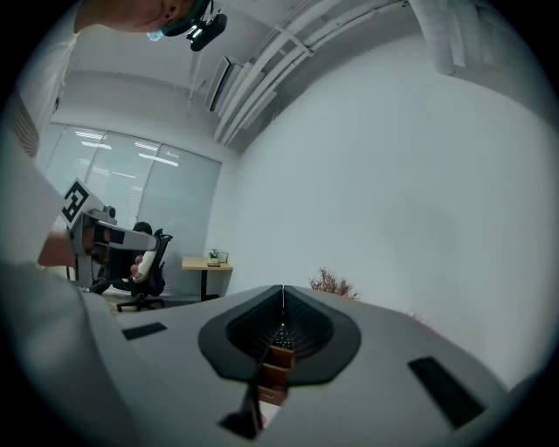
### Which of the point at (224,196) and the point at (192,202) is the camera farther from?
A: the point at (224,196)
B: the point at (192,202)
A

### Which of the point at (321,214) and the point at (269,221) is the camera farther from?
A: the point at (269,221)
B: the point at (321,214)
A

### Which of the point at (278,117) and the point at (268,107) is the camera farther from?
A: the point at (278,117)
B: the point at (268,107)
B

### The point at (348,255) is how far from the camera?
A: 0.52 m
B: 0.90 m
A

